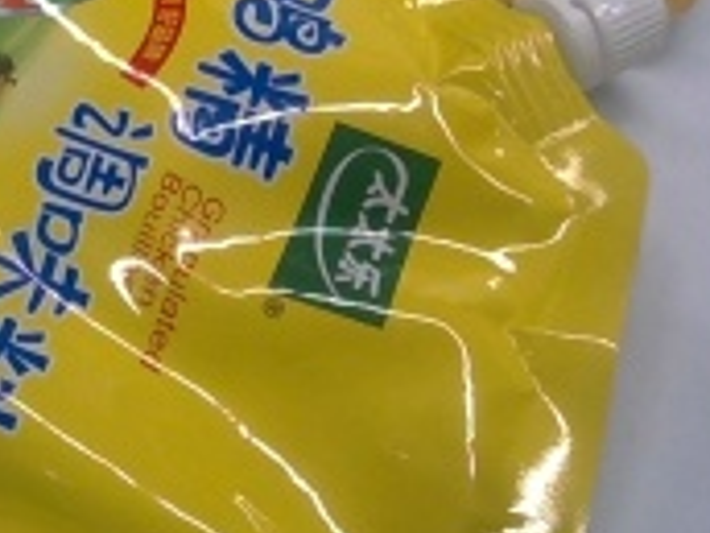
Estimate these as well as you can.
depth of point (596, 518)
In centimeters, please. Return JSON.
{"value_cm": 14}
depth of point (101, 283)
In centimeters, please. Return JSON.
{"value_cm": 14}
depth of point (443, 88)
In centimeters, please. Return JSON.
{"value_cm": 16}
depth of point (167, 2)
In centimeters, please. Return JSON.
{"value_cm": 16}
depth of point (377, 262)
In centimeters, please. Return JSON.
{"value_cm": 15}
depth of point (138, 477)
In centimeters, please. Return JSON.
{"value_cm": 13}
